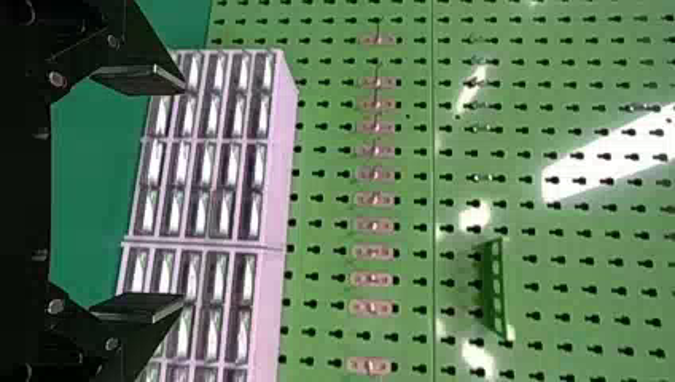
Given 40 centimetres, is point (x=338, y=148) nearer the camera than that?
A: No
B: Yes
A
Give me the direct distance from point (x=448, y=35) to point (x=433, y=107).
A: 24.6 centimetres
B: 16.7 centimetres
B
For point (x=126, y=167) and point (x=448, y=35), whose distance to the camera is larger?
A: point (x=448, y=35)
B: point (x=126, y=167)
A
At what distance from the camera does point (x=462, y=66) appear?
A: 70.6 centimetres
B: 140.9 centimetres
A
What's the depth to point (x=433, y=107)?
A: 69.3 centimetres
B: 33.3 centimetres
A
